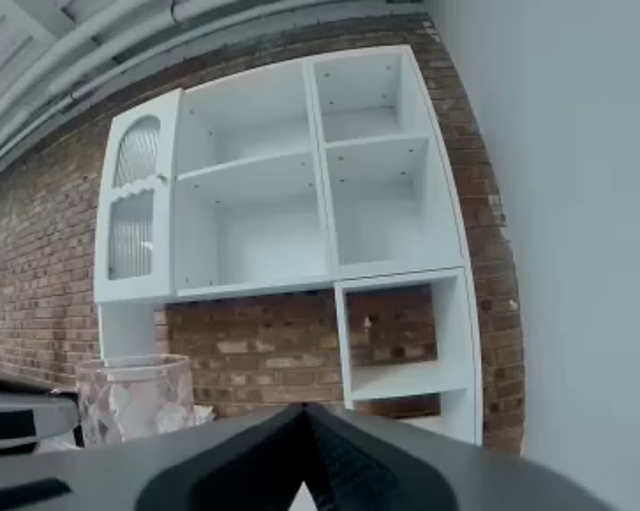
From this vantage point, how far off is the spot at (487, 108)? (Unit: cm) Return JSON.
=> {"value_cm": 84.6}
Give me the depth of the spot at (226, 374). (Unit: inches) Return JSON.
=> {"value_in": 34.9}
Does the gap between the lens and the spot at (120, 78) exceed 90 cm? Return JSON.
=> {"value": true}
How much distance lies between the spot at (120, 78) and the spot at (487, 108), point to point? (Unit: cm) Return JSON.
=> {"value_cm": 206.9}
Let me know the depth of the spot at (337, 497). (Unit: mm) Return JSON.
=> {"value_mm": 72}
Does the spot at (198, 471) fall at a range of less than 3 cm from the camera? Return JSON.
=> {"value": false}
